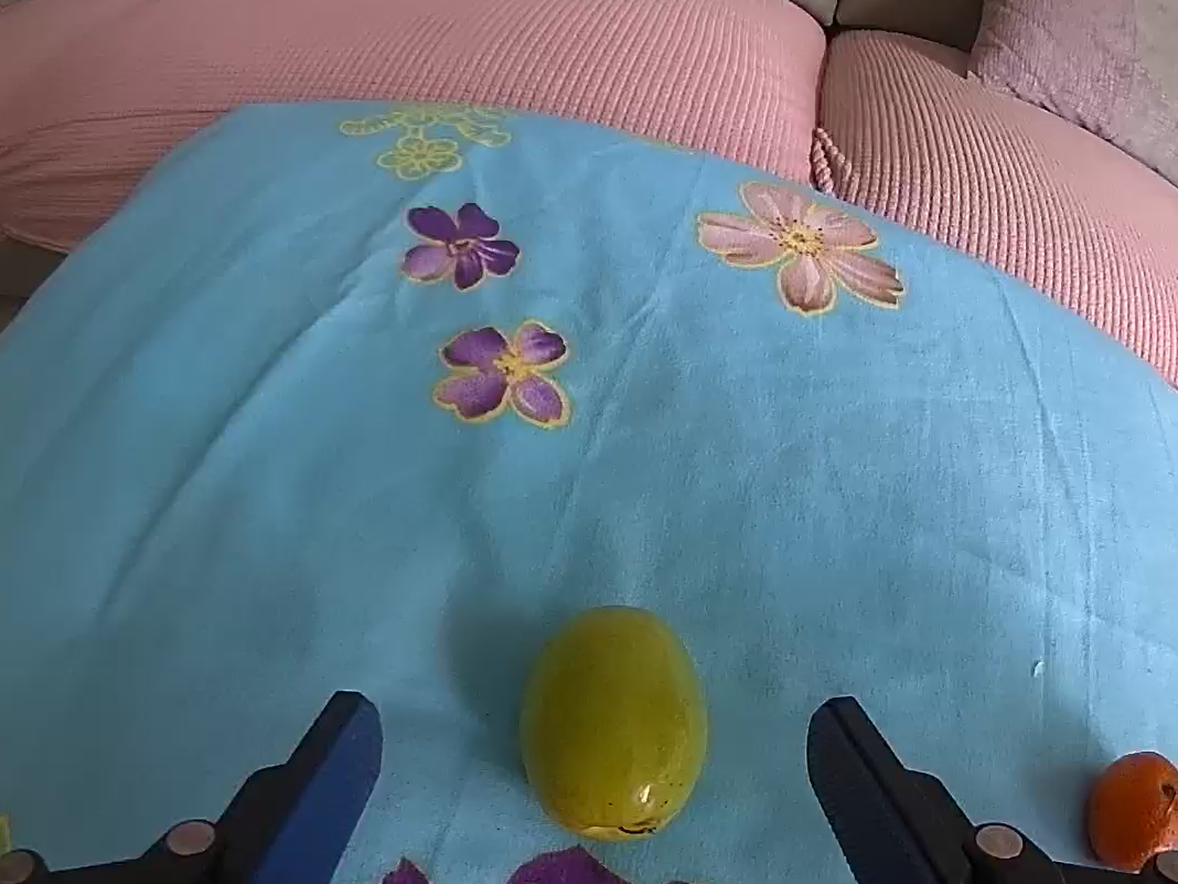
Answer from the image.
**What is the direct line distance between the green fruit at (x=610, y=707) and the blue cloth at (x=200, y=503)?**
12.1 centimeters

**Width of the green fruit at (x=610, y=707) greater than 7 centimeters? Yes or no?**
no

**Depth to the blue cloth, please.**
16.1 centimeters

